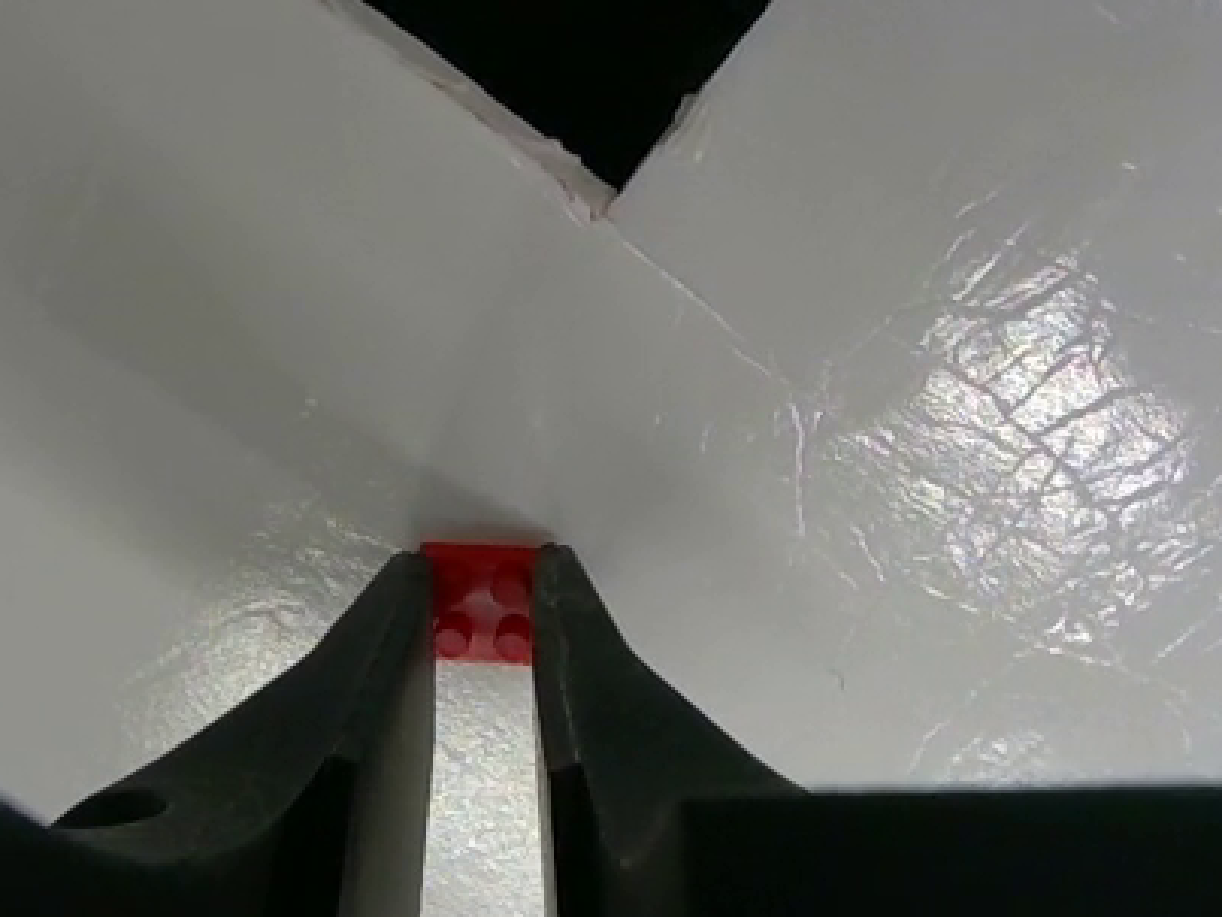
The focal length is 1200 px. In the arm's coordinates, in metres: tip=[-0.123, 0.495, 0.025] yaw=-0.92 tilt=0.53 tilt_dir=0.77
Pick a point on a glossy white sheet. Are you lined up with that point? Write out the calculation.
Glossy white sheet: at (1002, 419)
Spot straight below the gripper: (488, 570)
Gap right in the picture ≈ 0.061 m
Gap up in the picture ≈ 0.021 m
Picture right, in the arm's axes = (cos(yaw), sin(yaw)) = (cos(-0.92), sin(-0.92)) = (0.606, -0.796)
Picture up, in the arm's axes = (-sin(yaw), cos(yaw)) = (0.796, 0.606)
Move = gap right · picture right + gap up · picture up = 0.061 · (0.606, -0.796) + 0.021 · (0.796, 0.606) = (0.054, -0.036) m
Target = tip + move = (-0.123, 0.495) + (0.054, -0.036) = (-0.069, 0.459) m
Length of the move = √(0.054² + (-0.036)²) = 0.065 m
Lined up (within 0.02 m)? 0.065 ≥ 0.02, so no
